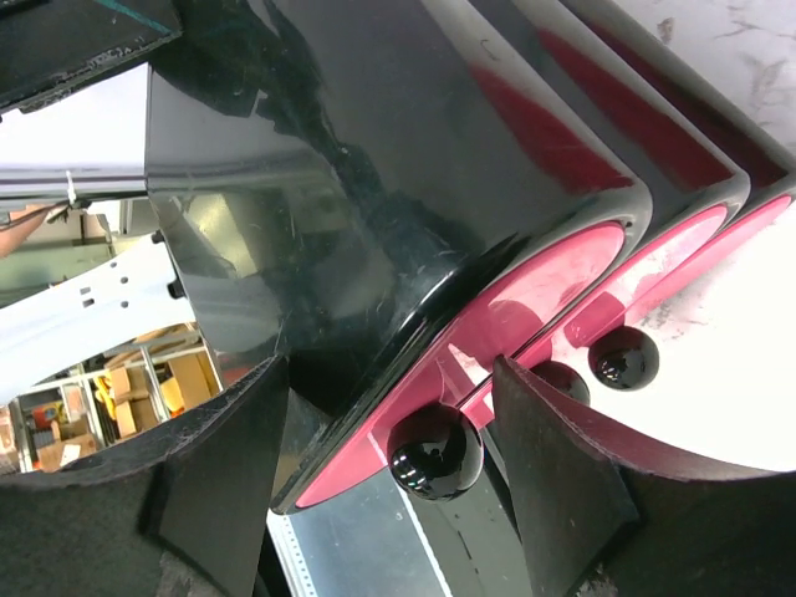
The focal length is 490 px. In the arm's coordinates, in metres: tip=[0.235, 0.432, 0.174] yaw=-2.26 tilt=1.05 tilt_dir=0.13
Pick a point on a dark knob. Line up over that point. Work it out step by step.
Dark knob: at (435, 448)
Going straight down, the gripper lands at: (389, 367)
Offset right in the image ~ 0.021 m
Offset up in the image ~ -0.018 m
Image right, in the arm's axes = (cos(yaw), sin(yaw)) = (cos(-2.26), sin(-2.26)) = (-0.636, -0.772)
Image up, in the arm's axes = (-sin(yaw), cos(yaw)) = (0.772, -0.636)
Move = offset right * image right + offset up * image up = 0.021 * (-0.636, -0.772) + (-0.018) * (0.772, -0.636) = (-0.027, -0.005) m
New position = tip + move = (0.235, 0.432) + (-0.027, -0.005) = (0.208, 0.427) m
Distance to move = sqrt((-0.027)**2 + (-0.005)**2) = 0.027 m
Already lined up (within 0.02 m)? 0.027 >= 0.02, so no
